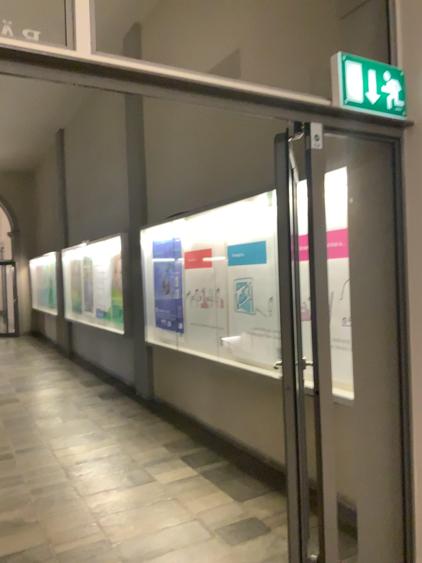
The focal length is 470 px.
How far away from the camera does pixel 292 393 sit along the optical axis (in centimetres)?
187

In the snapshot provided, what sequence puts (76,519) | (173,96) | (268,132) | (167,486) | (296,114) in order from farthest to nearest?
(268,132) → (167,486) → (76,519) → (296,114) → (173,96)

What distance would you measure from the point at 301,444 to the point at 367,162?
49.9 inches

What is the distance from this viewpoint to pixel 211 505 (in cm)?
316

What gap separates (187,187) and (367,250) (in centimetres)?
302

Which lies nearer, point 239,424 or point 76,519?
point 76,519

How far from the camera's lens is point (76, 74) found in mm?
1286

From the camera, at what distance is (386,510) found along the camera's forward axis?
6.96 ft

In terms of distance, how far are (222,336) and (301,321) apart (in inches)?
83.0

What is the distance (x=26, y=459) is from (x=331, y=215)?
3264 mm

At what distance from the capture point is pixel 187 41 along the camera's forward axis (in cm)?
497

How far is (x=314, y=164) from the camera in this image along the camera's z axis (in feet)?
5.85

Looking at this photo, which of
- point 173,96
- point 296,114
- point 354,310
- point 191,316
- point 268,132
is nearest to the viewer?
point 173,96

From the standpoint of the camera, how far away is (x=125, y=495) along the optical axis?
3.37 m

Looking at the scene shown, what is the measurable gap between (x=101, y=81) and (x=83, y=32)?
5.6 inches

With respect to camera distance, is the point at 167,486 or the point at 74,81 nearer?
the point at 74,81

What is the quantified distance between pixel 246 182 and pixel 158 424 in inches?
106

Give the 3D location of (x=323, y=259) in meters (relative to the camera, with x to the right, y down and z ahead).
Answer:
(0.40, -0.06, 1.68)

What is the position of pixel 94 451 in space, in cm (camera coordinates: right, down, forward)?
(-104, 158, 423)

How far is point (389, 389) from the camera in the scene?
6.78ft

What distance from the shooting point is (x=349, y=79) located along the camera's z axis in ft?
5.73

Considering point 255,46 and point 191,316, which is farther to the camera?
point 191,316

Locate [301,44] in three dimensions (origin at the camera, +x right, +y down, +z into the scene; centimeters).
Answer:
(64, -162, 329)
